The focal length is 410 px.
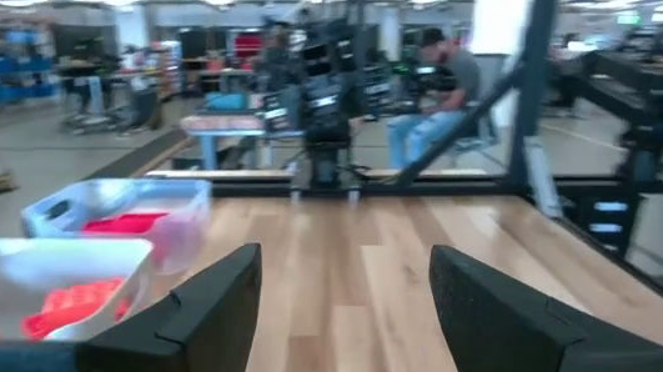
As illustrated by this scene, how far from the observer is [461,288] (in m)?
0.091

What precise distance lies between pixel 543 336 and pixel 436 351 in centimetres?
32.5

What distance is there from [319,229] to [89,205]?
0.338 m

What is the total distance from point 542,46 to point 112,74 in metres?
5.244

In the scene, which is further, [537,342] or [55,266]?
[55,266]

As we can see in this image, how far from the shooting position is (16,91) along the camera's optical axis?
4.697 metres

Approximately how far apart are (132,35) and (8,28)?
141.7cm

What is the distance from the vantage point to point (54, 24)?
4.658m

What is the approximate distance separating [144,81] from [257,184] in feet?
15.639

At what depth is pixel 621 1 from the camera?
149.51 inches

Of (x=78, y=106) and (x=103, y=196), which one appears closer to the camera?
(x=103, y=196)

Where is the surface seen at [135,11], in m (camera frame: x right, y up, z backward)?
(-2.297, 2.039, -4.663)

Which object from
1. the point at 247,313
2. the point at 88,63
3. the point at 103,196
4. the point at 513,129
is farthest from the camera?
the point at 88,63

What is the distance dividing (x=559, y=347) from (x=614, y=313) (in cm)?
45.1

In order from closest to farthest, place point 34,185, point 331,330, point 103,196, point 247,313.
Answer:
1. point 247,313
2. point 331,330
3. point 103,196
4. point 34,185

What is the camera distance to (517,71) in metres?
0.690

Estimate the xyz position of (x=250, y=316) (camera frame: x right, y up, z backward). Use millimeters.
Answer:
(-18, -30, -90)

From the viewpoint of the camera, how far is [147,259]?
1.195 ft

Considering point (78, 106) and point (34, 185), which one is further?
point (78, 106)

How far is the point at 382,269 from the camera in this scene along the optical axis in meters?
0.503

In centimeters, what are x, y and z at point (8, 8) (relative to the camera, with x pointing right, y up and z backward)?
(-372.6, 205.1, -451.6)

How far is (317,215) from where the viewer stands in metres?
0.673

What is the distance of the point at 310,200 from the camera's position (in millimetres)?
739
